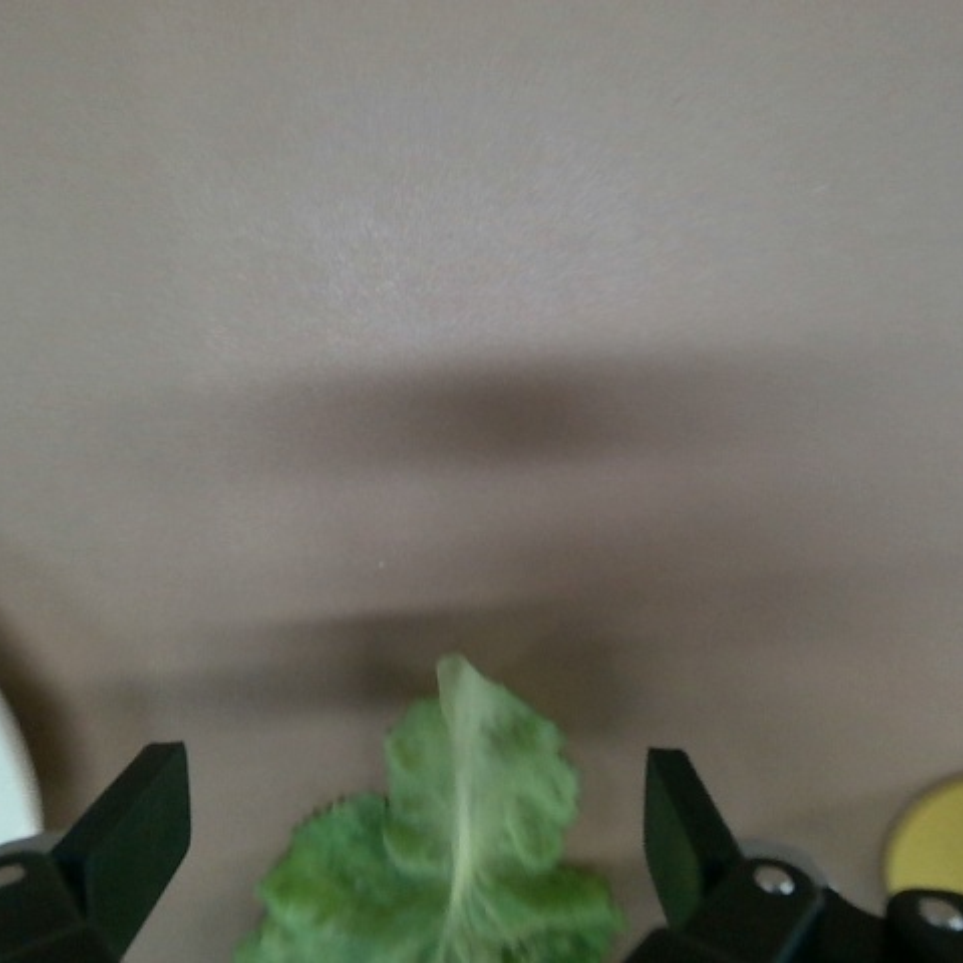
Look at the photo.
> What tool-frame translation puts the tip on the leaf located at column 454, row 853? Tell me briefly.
Travel 5mm right, 62mm down and 67mm forward.
